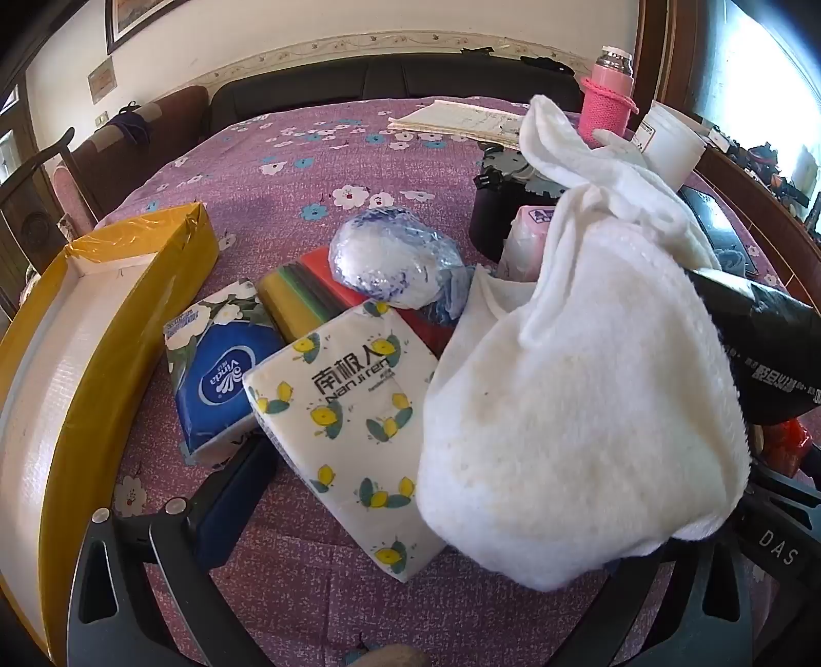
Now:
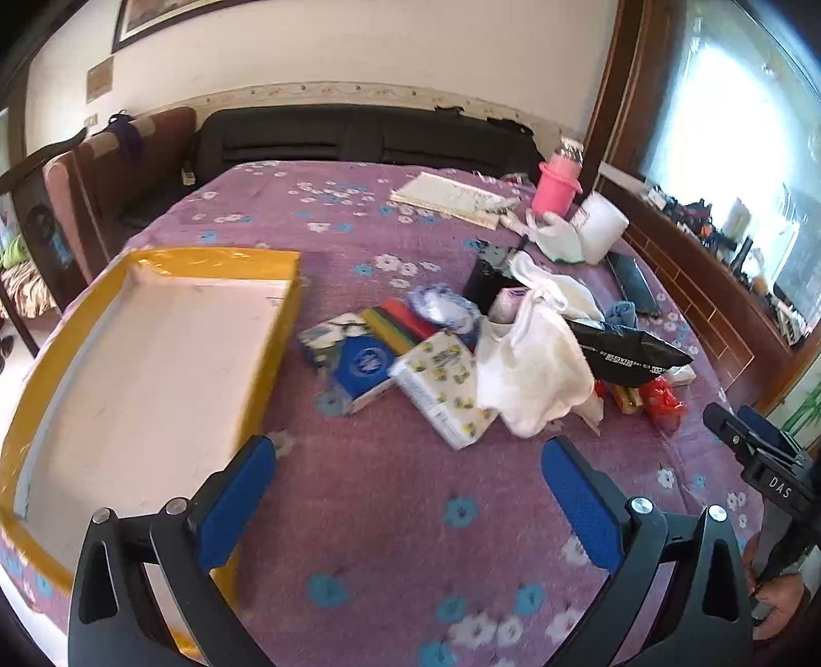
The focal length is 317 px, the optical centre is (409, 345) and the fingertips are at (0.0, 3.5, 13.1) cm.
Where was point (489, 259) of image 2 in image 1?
[501, 165]
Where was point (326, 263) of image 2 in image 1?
[267, 212]
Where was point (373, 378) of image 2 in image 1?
[228, 409]
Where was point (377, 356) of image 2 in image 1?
[242, 364]
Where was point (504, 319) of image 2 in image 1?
[525, 272]
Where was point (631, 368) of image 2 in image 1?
[788, 396]
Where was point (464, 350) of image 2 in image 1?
[412, 350]
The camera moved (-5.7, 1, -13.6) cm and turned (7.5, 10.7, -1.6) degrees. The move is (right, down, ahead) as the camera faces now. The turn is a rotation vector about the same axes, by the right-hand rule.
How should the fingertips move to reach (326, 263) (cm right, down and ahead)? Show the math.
Same point in image 1: (267, 212)
Lens distortion: too large to triangulate
Estimated depth ≈ 33.6 cm
Right of the camera ≈ -9.3 cm
Down from the camera ≈ -9.0 cm
From the fingertips = (right, down, depth) - fingertips = (-9.3, -9.0, 33.6) - (0.0, 3.5, 13.1) = (-9.3, -12.5, 20.5) cm
Between the fingers? no
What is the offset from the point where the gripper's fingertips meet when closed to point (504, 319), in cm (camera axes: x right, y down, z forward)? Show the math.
Same point in image 1: (525, 272)
Lens distortion: small
Without the rotation = (525, 272) rotated by (-7.5, -10.7, 1.6) degrees = (461, 319)
Parallax in x = 461 - 504 = -43 px
Pixels from centre = 461 - 409 = 52 px
Depth = (focal length * move right - pixels from centre * move ahead) / parallax = (317 * (-5.7) - 52 * (-13.6)) / (-43) = (-1806.9 - (-707.2)) / (-43) = -1099.7 / (-43) = 25.6 cm
Right of the camera ≈ 7.9 cm
Down from the camera ≈ -2.1 cm
From the fingertips = (right, down, depth) - fingertips = (7.9, -2.1, 25.6) - (0.0, 3.5, 13.1) = (7.9, -5.6, 12.5) cm
Between the fingers? no
